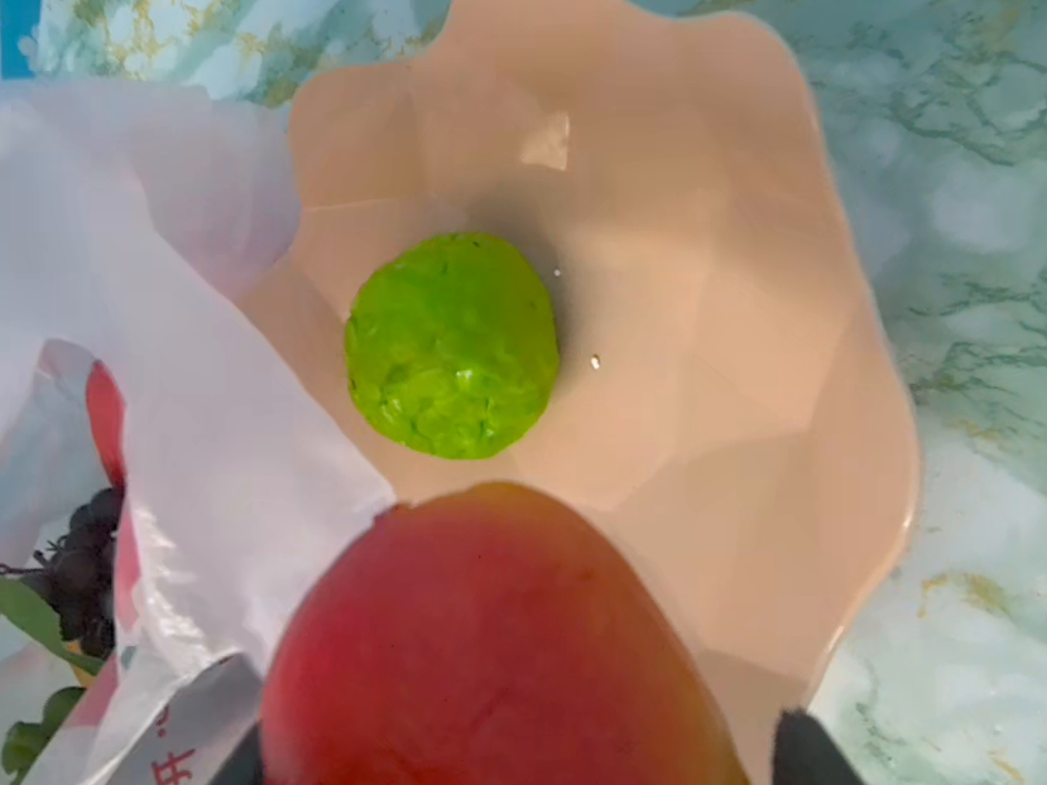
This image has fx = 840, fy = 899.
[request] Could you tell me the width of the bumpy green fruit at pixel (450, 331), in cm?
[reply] 6.8 centimeters.
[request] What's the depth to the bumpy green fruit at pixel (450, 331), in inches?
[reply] 10.3 inches.
